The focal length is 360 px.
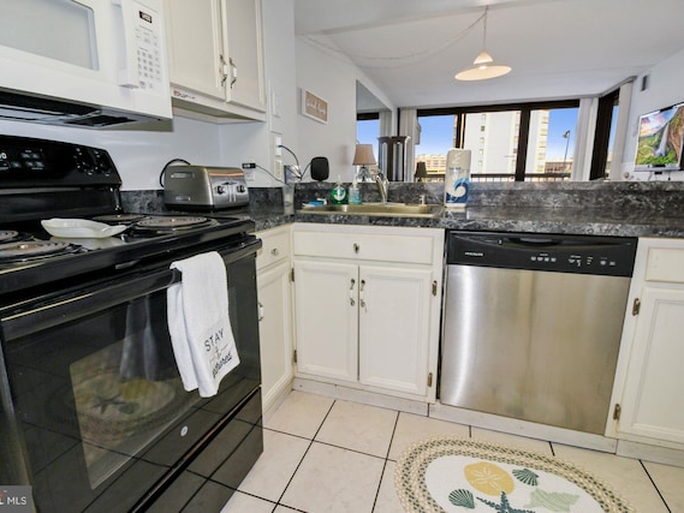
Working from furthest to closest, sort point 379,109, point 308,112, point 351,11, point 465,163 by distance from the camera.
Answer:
point 379,109
point 308,112
point 351,11
point 465,163

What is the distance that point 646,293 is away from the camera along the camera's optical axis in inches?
50.8

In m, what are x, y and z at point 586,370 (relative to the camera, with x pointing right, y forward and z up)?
(0.93, 1.40, -0.43)

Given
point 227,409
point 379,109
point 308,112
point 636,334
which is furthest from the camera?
point 379,109

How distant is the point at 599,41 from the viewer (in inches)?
143

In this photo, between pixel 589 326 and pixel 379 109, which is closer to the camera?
pixel 589 326

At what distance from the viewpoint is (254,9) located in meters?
1.64

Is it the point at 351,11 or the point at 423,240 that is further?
the point at 351,11

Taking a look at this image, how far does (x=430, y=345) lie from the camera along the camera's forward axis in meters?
1.56

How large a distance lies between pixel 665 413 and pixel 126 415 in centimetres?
176

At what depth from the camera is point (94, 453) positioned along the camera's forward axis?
0.71 metres

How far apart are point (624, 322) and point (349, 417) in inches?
45.4

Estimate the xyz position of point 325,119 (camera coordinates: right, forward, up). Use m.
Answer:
(-0.16, 3.40, 1.29)

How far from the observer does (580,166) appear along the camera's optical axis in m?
5.86

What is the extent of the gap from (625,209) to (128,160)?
217 cm

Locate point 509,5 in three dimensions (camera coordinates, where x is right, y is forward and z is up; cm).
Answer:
(125, 275, 188)

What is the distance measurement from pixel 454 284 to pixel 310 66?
2.47 m

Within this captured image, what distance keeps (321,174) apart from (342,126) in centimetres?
186

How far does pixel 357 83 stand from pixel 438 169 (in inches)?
55.6

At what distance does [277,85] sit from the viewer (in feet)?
6.24

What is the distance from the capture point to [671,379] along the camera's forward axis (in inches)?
52.0

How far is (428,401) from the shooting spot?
5.32ft

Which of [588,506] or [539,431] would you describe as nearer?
[588,506]
